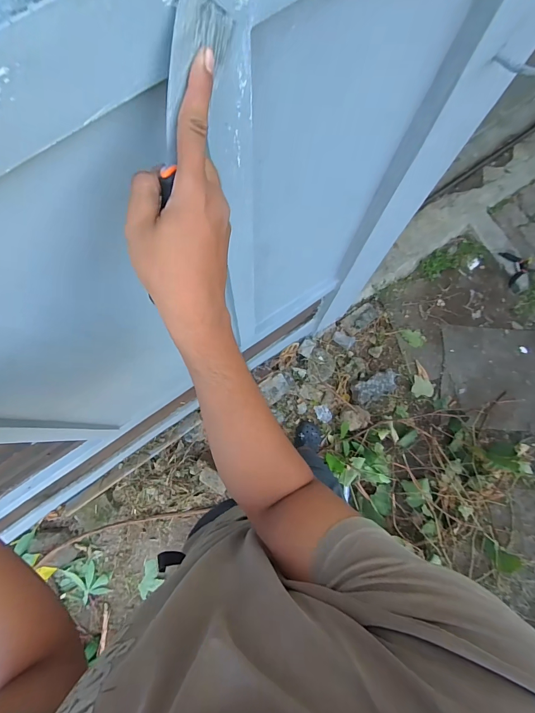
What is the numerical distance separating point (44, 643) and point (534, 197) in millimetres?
2392

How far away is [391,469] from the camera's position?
145.4 centimetres

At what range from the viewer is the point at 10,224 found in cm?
26.2

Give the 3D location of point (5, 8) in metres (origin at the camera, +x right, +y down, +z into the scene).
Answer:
(-0.133, -0.176, 0.173)

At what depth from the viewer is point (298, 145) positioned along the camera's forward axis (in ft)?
1.49

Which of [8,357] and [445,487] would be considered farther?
[445,487]

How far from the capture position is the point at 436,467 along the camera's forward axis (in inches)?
59.72

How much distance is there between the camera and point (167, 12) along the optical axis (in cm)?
21.1

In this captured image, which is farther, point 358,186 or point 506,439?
point 506,439

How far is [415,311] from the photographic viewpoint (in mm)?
1691

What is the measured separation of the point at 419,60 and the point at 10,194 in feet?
1.66

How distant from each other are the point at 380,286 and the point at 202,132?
60.51 inches

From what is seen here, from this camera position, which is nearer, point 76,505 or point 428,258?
point 76,505

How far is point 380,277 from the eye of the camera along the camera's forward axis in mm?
1663

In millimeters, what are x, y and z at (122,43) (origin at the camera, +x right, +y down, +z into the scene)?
(-89, -190, 210)

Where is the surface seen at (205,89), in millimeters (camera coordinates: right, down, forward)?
(-43, -182, 237)

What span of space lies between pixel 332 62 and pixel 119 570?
1725 mm

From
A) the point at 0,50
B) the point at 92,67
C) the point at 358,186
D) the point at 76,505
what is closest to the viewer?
the point at 0,50

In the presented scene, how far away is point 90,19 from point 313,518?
399 millimetres

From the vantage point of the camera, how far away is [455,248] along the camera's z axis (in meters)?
1.72

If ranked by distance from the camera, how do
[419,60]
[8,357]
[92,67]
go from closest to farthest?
[92,67]
[8,357]
[419,60]

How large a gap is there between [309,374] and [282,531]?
3.958ft

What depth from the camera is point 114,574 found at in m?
1.37
